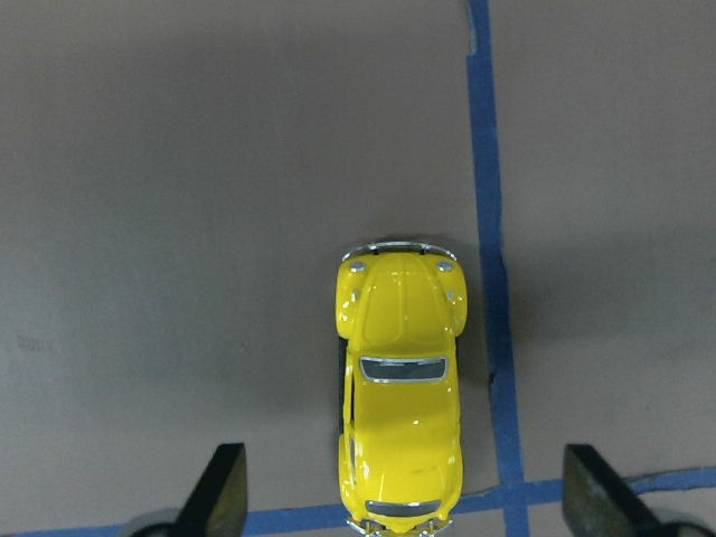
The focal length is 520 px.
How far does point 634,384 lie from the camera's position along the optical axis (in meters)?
0.211

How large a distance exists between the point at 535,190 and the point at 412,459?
0.111 metres

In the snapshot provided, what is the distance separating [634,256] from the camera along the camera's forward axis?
20.6 cm

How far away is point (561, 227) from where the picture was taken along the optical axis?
8.04 inches

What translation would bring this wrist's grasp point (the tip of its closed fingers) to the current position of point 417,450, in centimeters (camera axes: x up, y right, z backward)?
(-0.4, 0.7, -1.7)

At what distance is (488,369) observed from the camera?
210 mm

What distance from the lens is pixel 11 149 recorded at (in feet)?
0.658

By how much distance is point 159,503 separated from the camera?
21.4 centimetres

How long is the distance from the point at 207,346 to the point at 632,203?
178 millimetres

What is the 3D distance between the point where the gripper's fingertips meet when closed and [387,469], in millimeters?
21

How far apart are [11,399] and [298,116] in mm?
162

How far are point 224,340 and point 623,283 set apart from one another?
0.161m

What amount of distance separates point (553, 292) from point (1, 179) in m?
0.221

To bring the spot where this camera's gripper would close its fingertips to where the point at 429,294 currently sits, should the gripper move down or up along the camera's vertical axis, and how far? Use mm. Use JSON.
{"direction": "up", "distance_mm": 49}

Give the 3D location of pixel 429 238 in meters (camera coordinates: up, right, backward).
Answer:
(0.013, 0.027, -0.204)

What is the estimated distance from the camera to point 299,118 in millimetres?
200

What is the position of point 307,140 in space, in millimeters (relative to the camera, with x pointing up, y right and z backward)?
(50, -21, -201)

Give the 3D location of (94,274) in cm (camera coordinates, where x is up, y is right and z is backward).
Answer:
(-0.2, -10.6, -20.5)

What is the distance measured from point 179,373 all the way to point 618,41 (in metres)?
0.215

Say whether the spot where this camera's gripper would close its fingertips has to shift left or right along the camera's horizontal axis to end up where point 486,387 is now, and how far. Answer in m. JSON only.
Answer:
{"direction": "right", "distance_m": 0.038}

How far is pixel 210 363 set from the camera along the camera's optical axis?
0.209 metres

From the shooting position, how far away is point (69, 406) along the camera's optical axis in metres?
0.210
